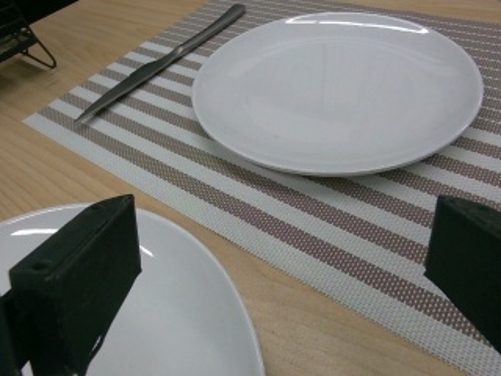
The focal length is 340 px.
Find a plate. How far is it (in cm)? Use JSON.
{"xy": [335, 93], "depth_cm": 25.5}
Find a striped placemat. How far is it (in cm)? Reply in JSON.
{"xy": [337, 229], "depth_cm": 18.3}
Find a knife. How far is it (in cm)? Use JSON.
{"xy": [149, 71], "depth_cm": 30.9}
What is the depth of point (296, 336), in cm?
15.2
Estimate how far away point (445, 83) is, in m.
0.236
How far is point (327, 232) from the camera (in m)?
0.183
